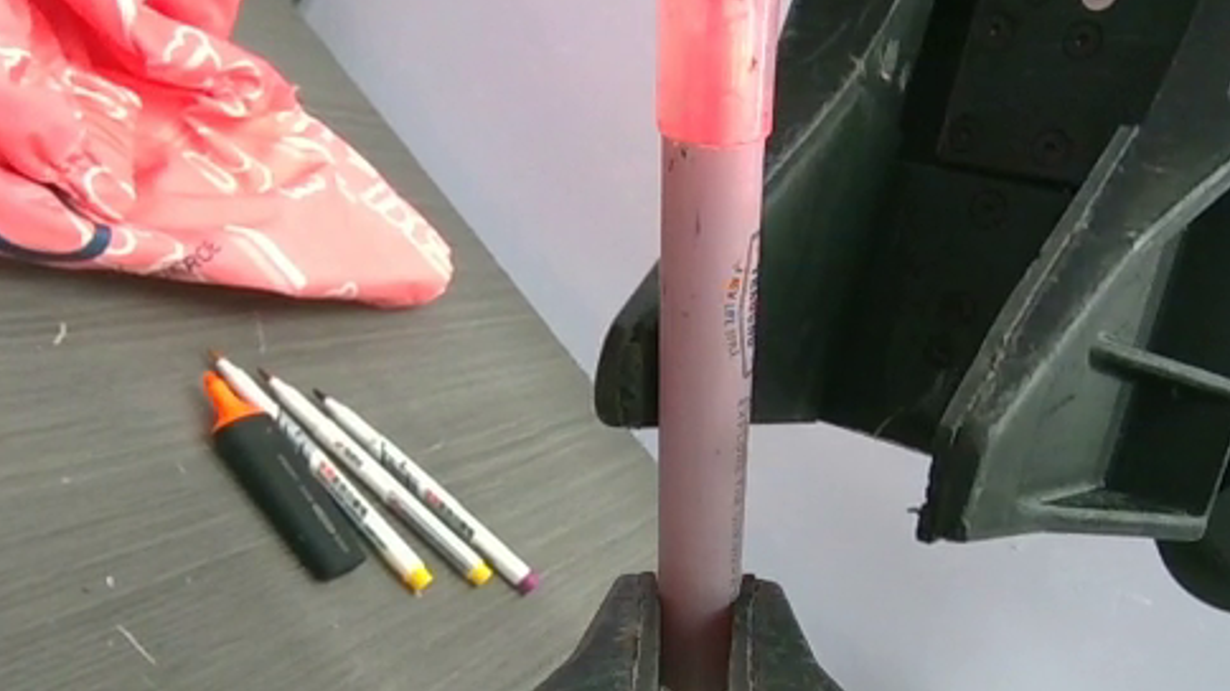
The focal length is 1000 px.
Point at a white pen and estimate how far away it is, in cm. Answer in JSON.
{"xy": [372, 438], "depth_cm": 45.5}
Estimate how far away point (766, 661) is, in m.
0.11
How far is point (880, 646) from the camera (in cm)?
69.4
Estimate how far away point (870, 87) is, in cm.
15.2
